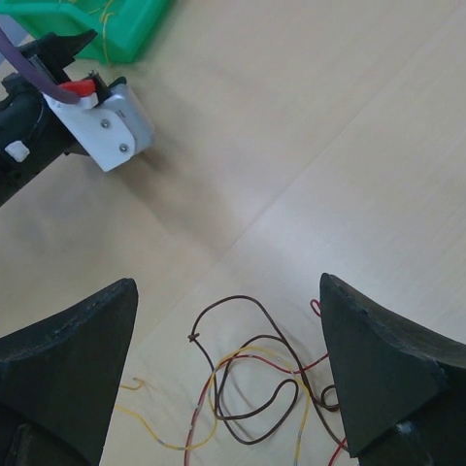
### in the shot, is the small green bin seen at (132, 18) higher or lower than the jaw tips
higher

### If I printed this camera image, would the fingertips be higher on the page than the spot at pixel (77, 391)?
yes

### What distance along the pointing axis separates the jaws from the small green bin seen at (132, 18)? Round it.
about 0.34 metres

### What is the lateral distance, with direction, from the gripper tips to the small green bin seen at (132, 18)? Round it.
left: 0.10 metres

